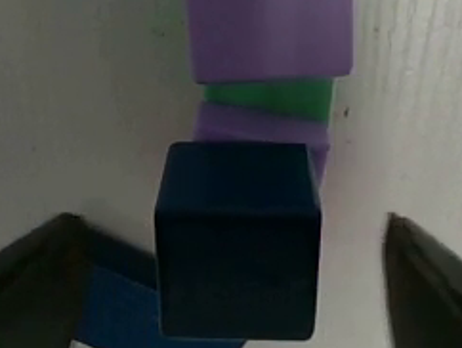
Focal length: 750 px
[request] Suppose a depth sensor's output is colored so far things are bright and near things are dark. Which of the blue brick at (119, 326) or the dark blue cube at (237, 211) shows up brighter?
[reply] The blue brick.
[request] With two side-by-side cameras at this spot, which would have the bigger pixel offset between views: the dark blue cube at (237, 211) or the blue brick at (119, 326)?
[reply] The dark blue cube.
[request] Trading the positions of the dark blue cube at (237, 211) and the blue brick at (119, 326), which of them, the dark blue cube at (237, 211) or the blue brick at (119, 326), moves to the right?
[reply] The blue brick.
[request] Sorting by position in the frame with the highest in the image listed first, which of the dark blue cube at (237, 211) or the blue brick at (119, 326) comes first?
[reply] The dark blue cube.
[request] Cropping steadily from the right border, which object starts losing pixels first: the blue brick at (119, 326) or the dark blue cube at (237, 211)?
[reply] The dark blue cube.
